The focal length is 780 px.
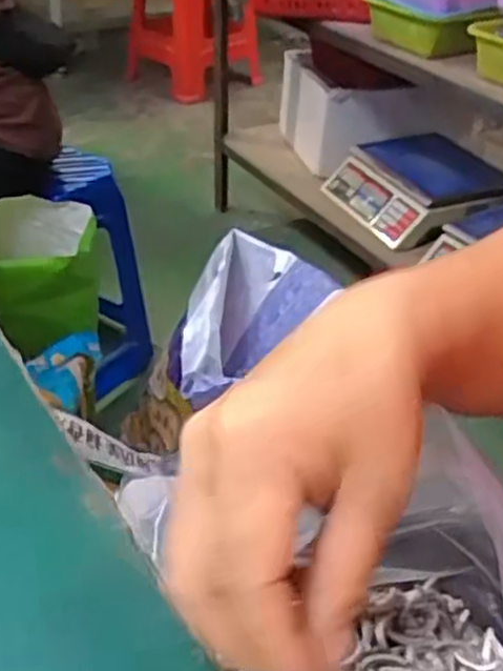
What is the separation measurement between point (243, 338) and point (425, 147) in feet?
2.97

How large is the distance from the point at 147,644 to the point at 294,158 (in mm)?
1494

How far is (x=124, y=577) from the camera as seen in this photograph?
0.28 m

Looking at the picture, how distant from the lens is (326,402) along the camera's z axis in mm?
233

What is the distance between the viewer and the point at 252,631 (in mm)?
224

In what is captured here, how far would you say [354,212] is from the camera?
147.4 centimetres

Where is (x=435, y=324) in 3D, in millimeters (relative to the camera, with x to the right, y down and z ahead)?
(64, -4, 271)

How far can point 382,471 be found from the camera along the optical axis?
238 mm

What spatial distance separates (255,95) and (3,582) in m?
1.99

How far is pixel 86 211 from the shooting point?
0.69 metres

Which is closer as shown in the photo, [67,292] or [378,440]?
[378,440]

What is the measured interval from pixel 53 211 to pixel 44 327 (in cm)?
11.0

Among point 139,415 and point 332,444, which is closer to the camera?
point 332,444

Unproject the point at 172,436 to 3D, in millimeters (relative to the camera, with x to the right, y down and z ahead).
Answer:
(-82, 104, 813)

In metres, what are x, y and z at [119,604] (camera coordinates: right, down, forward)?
(-0.045, 0.091, 0.269)

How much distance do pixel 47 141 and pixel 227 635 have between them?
37.47 inches

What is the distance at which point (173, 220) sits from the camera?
183.5 centimetres

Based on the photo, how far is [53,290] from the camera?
64.6 centimetres

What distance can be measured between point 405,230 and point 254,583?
4.129ft

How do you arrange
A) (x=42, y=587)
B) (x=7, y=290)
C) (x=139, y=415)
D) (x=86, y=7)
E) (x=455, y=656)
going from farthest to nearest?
1. (x=86, y=7)
2. (x=139, y=415)
3. (x=7, y=290)
4. (x=455, y=656)
5. (x=42, y=587)

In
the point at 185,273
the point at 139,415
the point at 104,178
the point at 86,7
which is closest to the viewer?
the point at 139,415

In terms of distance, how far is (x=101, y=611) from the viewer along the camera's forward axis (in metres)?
0.27

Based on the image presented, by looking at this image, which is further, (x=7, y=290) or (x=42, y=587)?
(x=7, y=290)
